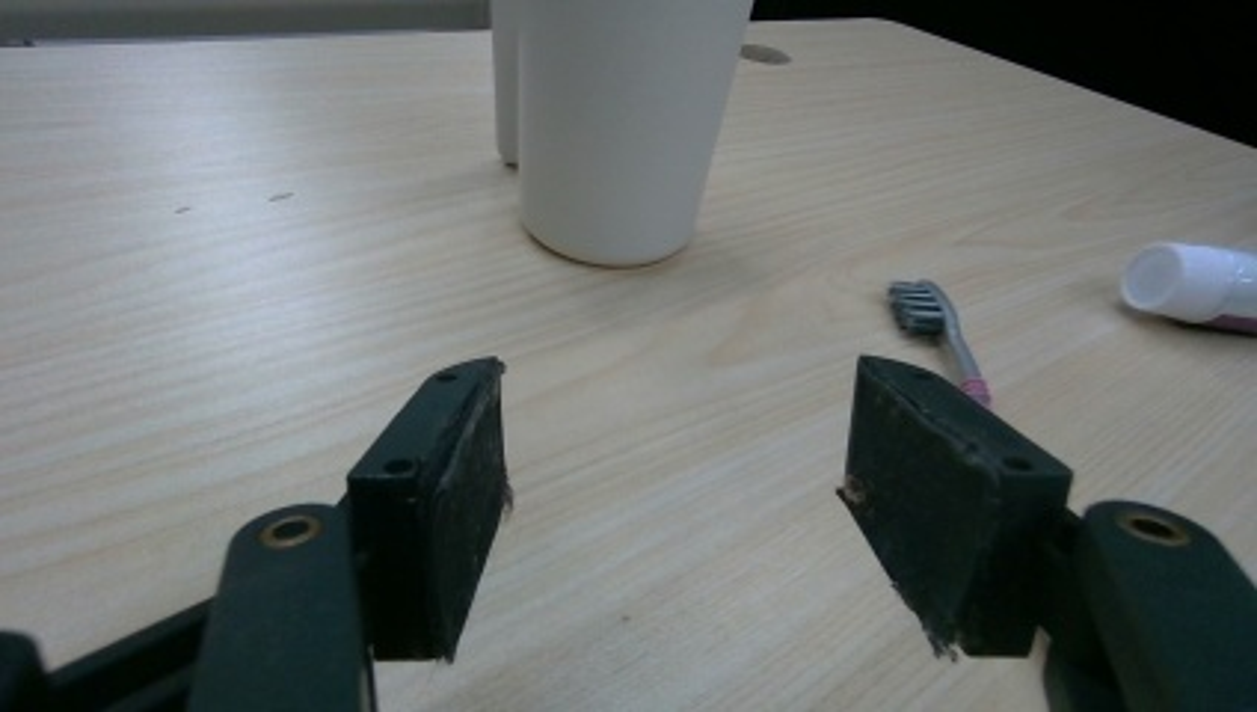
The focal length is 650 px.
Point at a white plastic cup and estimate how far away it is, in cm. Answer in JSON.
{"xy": [627, 60], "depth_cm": 18.6}
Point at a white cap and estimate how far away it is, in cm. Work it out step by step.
Location: (1175, 280)
Edges: (1170, 317), (1184, 244)
Apparent size = √((1184 − 1170)² + (317 − 244)²) = 74 px
Physical size ≈ 2.8 cm
Depth = focal length × physical size ÷ apparent size = 650 × 2.8 ÷ 74 = 24.6 cm
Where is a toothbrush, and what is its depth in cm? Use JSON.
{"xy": [926, 318], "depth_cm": 22.6}
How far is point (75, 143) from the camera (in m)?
0.260
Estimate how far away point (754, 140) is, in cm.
35.2
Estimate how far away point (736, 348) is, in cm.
21.2
